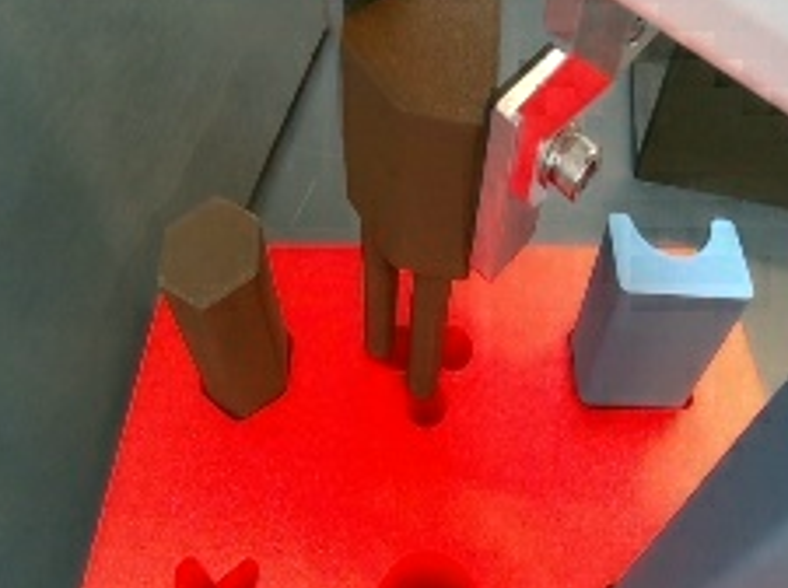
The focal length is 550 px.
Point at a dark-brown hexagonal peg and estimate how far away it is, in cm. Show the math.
Pixel: (218, 285)
Opposite edges: (178, 321), (273, 297)
Apparent span = √((273 - 178)² + (321 - 297)²) = 98 px
True span ≈ 2.9 cm
Depth = focal length × true span / apparent span = 550 × 2.9 / 98 = 16.3 cm
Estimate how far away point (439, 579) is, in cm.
18.7
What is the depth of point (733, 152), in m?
0.291
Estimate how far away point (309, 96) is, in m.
0.355
